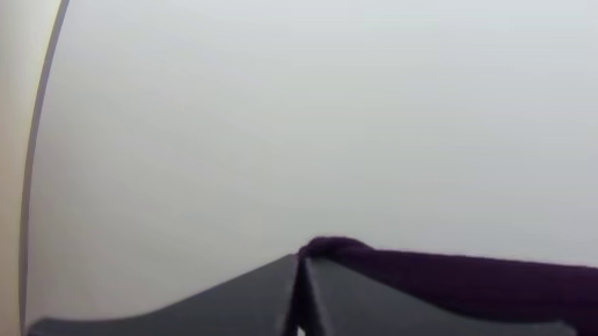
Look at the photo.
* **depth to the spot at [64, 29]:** 70.7 cm
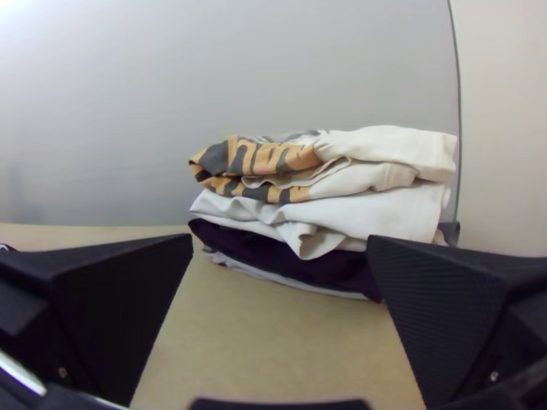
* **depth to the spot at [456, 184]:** 68.7 cm
